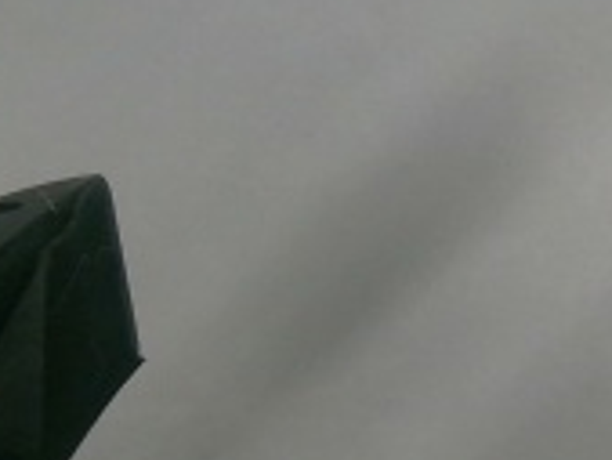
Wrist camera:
Which one is closer to the lens, the surface at (x=52, y=248) or the surface at (x=429, y=291), in this image? Reply in plain English.
The closer one is the surface at (x=52, y=248).

Depth estimate for the surface at (x=356, y=345), please. Roughly is fine. Reply in plain English.
I'd estimate 7 inches.

From where this photo was taken, how far away is the surface at (x=349, y=287)? Roughly is fine. Reply in plain English.
I'd estimate 7 inches.

